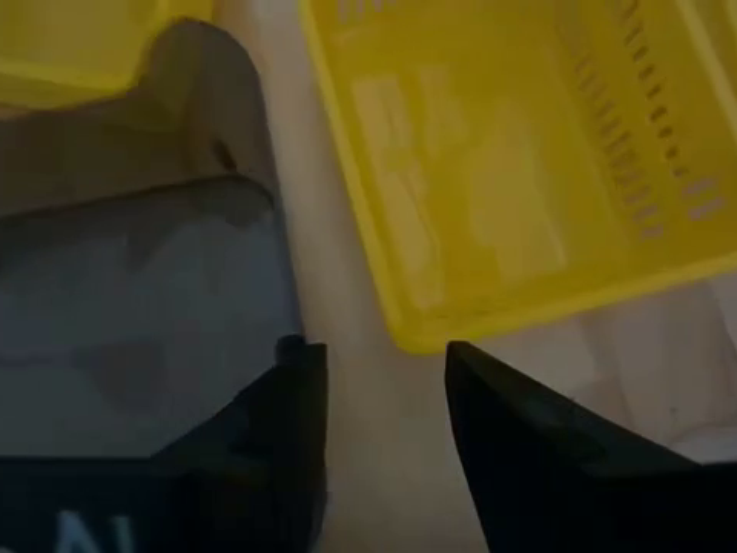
### What is the distance between the camera and the grey basket at 278,261?
~19.4 cm

### Camera-to-pixel 682,80 range?
~15.9 cm

### Tell me how far into the scene the yellow basket at 547,154 sits, measured from the camera.
~20.2 cm

### Given 30 cm, is pixel 166,286 nearer the camera than that? (Y/N)
Y

### Pixel 703,166 and pixel 550,212: how much farther off is the second one?
~4.2 cm

### Determine whether pixel 633,390 is positioned at a distance of less than 8 cm from the camera. (Y/N)
N

### Pixel 628,361 — depth?
~18.9 cm

